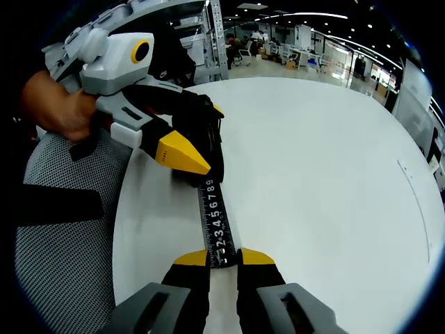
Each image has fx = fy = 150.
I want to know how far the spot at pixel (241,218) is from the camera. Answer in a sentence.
Along the camera's viewing axis, the spot at pixel (241,218) is 0.147 m out.

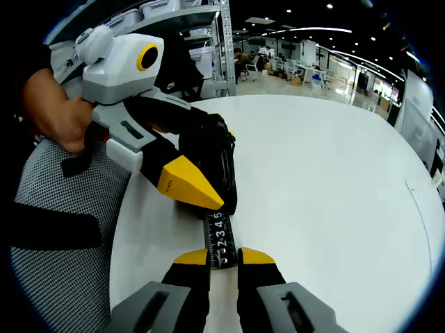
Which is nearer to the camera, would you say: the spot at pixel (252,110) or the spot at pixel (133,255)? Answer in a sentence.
The spot at pixel (252,110) and the spot at pixel (133,255) differ in depth, and the closer of them is the spot at pixel (133,255).

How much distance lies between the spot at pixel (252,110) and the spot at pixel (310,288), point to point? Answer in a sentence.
The spot at pixel (310,288) lies at a distance from the spot at pixel (252,110) of about 0.359 m.

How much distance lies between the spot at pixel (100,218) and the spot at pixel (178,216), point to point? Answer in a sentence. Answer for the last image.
The segment joining the spot at pixel (100,218) and the spot at pixel (178,216) has a length of 0.126 m.

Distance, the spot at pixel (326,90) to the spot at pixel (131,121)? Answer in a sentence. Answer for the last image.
Measured in 3D, the distance from the spot at pixel (326,90) to the spot at pixel (131,121) is 4.844 m.

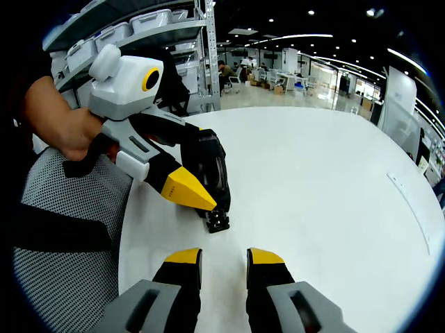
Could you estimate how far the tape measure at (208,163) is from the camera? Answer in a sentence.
In camera coordinates, the tape measure at (208,163) has a depth of 0.149 m.

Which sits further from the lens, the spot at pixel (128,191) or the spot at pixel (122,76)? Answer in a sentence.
Between the spot at pixel (128,191) and the spot at pixel (122,76), the one that lies farther from the camera is the spot at pixel (128,191).

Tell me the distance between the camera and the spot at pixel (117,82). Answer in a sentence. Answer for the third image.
The distance from the camera to the spot at pixel (117,82) is 0.092 m.

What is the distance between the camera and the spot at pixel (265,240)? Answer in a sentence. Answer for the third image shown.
The spot at pixel (265,240) lies at roughly 0.153 m from the camera.

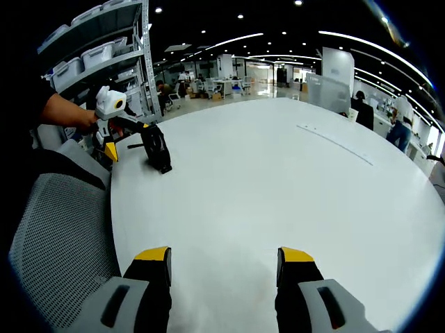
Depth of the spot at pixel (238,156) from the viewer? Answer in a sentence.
Along the camera's viewing axis, the spot at pixel (238,156) is 0.302 m out.

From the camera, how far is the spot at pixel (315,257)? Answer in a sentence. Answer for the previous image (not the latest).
The estimated depth of the spot at pixel (315,257) from the camera is 0.127 m.

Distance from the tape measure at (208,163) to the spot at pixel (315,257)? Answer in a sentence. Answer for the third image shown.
Between the spot at pixel (315,257) and the tape measure at (208,163), the distance is 0.163 m.

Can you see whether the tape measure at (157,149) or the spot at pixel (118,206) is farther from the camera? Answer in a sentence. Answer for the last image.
Of the tape measure at (157,149) and the spot at pixel (118,206), the one with the larger depth is the tape measure at (157,149).

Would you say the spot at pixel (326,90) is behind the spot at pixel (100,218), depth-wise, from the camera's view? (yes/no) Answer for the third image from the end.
Yes

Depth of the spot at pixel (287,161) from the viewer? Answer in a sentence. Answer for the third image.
In camera coordinates, the spot at pixel (287,161) has a depth of 0.249 m.

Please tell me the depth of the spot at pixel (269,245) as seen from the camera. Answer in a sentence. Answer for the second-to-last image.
The z-distance from the camera to the spot at pixel (269,245) is 0.147 m.

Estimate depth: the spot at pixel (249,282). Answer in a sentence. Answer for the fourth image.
Looking through the camera, the spot at pixel (249,282) is about 0.127 m away.

